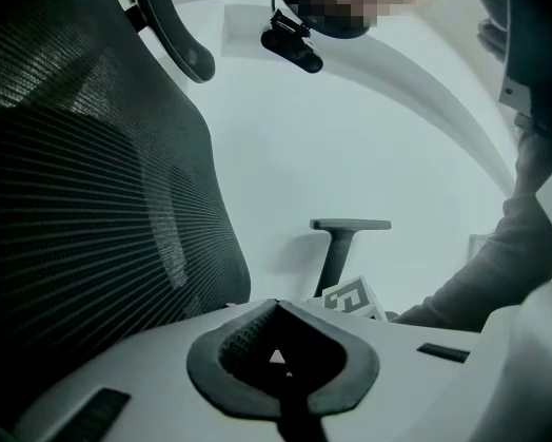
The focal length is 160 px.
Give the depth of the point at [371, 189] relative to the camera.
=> 19.8 inches
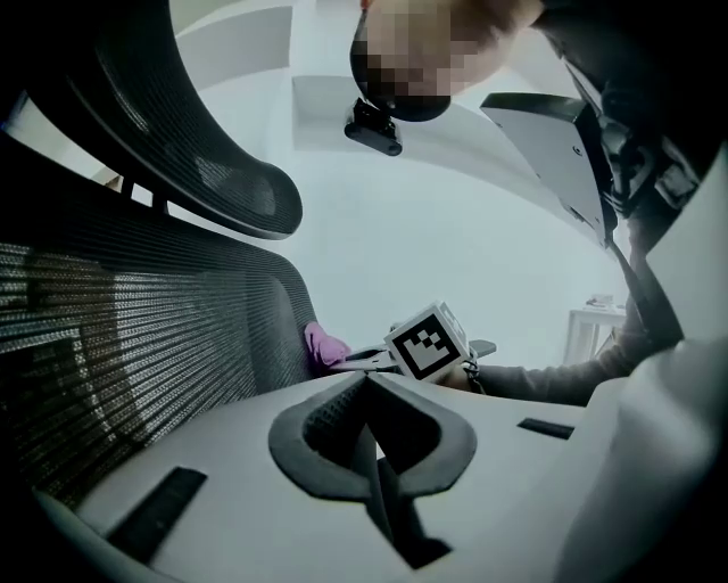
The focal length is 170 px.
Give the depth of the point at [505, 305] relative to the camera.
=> 21.0 inches
